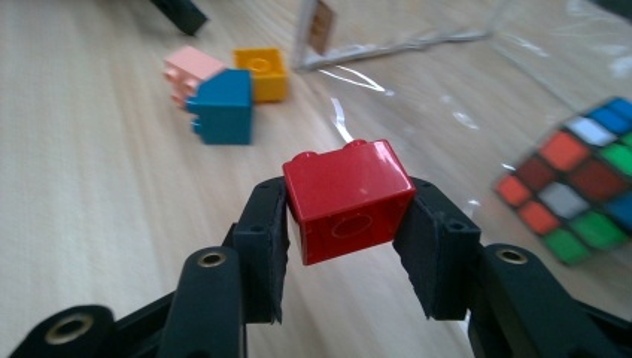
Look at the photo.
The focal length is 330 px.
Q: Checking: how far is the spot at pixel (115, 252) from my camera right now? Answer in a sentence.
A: The spot at pixel (115, 252) lies at roughly 0.150 m from the camera.
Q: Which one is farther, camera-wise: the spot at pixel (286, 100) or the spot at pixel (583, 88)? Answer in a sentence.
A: Of the spot at pixel (286, 100) and the spot at pixel (583, 88), the more remote from the camera is the spot at pixel (583, 88).
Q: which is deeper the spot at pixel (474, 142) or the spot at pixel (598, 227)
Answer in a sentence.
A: Between the spot at pixel (474, 142) and the spot at pixel (598, 227), the object deeper in the scene is the spot at pixel (474, 142).
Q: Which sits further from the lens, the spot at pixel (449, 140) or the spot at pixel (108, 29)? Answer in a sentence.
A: Out of the spot at pixel (108, 29) and the spot at pixel (449, 140), the one further from the camera is the spot at pixel (108, 29).
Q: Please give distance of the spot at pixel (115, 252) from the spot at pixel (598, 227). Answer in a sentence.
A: The actual distance between the spot at pixel (115, 252) and the spot at pixel (598, 227) is close to 0.225 m.
